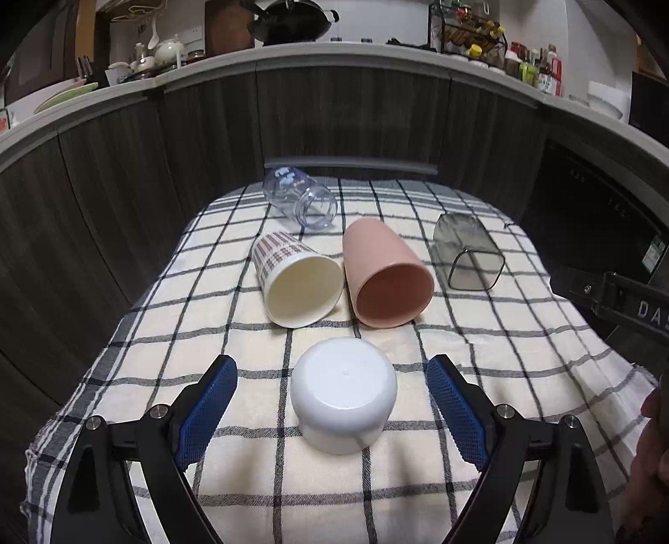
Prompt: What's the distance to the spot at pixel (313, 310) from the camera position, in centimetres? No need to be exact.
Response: 25 cm

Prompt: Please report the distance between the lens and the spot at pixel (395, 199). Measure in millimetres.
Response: 458 mm

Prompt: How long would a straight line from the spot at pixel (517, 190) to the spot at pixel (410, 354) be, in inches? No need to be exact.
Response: 38 in

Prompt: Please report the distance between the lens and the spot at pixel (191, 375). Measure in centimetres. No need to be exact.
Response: 19 cm

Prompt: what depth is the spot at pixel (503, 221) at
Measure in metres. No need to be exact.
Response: 0.43 m

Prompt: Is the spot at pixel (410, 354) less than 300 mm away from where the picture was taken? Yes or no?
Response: yes

